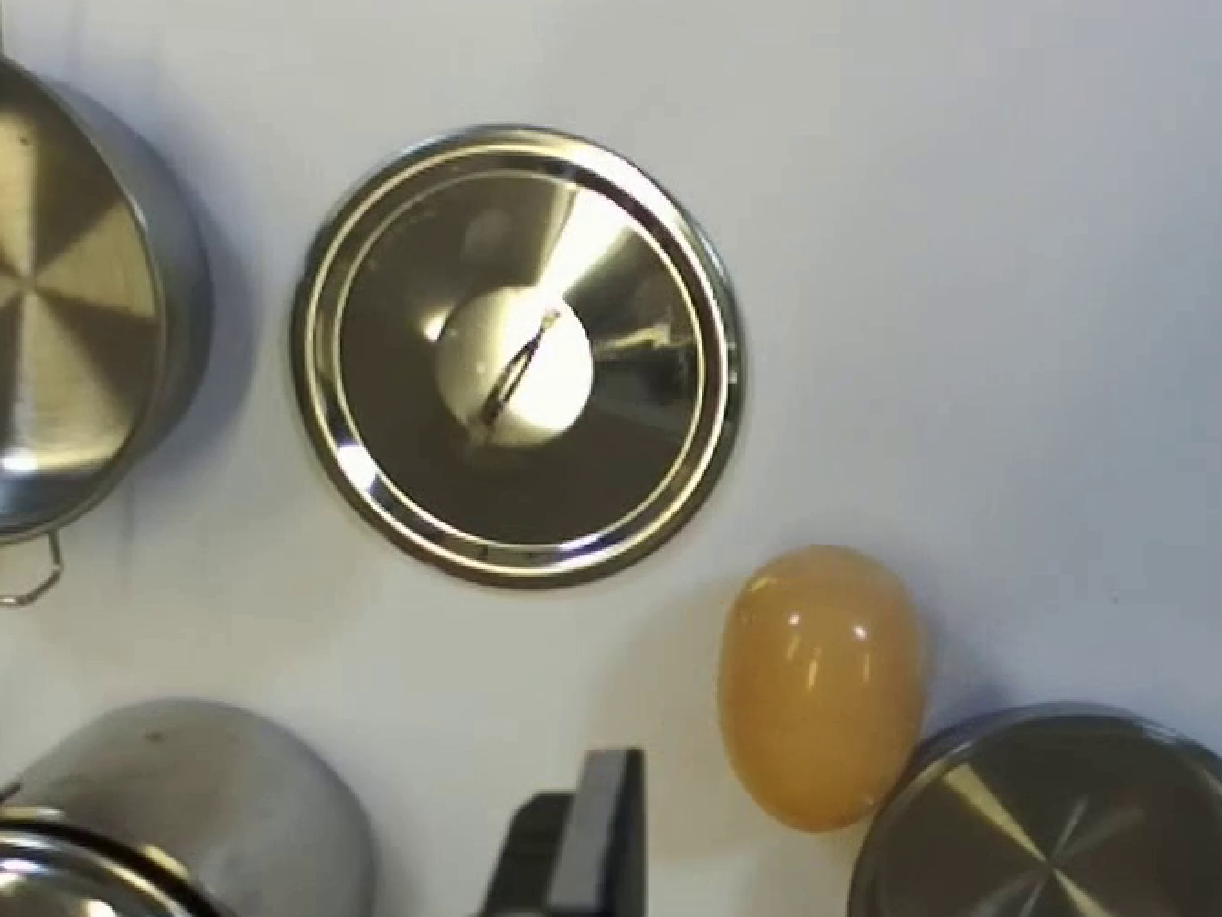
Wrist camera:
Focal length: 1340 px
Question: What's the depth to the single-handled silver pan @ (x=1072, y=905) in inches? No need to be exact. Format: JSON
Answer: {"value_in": 12}

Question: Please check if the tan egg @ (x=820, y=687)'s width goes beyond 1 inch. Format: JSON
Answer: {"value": true}

